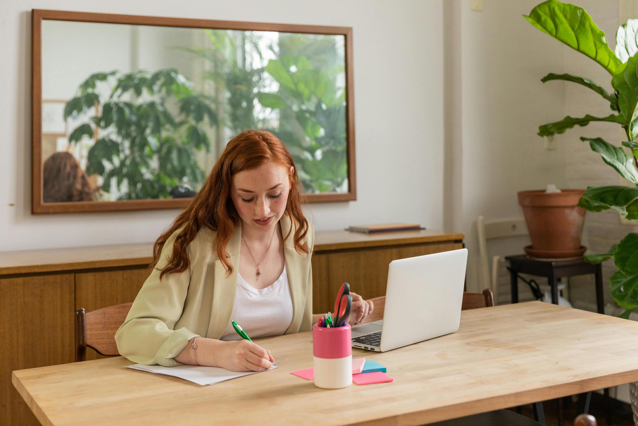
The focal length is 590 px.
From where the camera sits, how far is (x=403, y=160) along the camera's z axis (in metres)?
3.52

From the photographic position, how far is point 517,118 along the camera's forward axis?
3.68 meters

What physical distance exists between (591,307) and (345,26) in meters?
2.19

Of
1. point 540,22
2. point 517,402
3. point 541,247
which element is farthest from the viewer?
point 541,247

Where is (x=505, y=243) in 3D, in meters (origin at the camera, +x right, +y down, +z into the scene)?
(1.17, 0.19, 3.69)

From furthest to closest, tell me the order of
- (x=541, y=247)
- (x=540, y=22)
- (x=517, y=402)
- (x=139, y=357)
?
1. (x=541, y=247)
2. (x=540, y=22)
3. (x=139, y=357)
4. (x=517, y=402)

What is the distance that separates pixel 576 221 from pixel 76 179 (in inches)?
100

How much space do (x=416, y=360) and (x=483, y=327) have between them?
393mm

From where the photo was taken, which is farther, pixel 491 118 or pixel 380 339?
pixel 491 118

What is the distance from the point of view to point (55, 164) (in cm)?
274

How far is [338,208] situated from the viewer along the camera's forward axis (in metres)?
3.34

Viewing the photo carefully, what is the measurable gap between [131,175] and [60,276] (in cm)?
75

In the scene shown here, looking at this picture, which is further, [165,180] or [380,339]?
[165,180]

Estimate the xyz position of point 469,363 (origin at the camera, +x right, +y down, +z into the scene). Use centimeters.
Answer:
(35, 35, 137)

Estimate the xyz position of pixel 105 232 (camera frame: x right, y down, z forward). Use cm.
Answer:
(-105, 9, 288)

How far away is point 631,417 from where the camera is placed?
116 inches

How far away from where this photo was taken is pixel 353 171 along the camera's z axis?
335 centimetres

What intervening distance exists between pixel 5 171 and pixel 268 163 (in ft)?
5.38

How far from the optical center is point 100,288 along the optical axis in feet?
7.64

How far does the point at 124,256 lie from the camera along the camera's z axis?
7.85 ft

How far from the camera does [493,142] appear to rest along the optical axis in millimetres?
3623

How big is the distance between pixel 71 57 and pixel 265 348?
6.30 ft

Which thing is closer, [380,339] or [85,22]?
[380,339]
